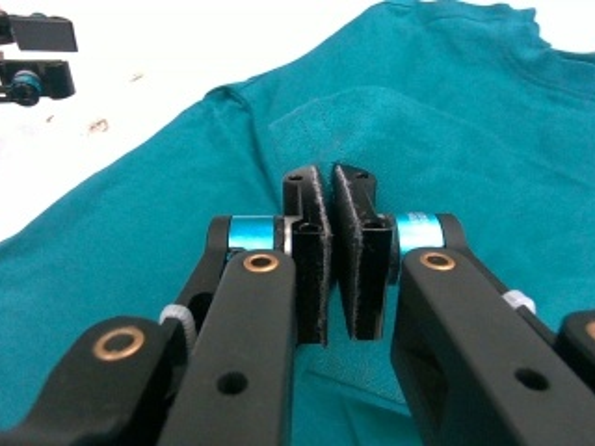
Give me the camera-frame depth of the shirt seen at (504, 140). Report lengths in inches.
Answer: 9.6in.
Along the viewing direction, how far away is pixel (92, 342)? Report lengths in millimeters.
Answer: 59mm.
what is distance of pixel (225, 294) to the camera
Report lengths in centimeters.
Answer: 6.7cm.
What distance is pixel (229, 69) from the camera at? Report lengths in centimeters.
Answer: 33.8cm.
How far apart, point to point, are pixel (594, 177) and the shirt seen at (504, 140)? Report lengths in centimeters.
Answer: 5.0cm.
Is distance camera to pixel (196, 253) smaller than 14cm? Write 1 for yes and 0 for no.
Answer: 0
